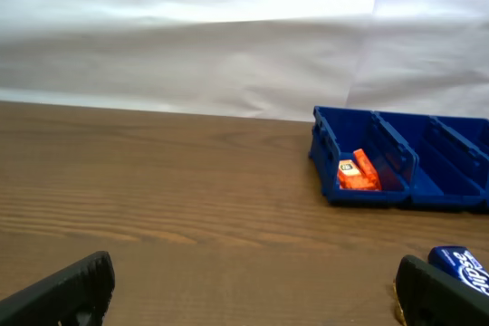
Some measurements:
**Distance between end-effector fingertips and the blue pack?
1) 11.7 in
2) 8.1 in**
1) 11.7 in

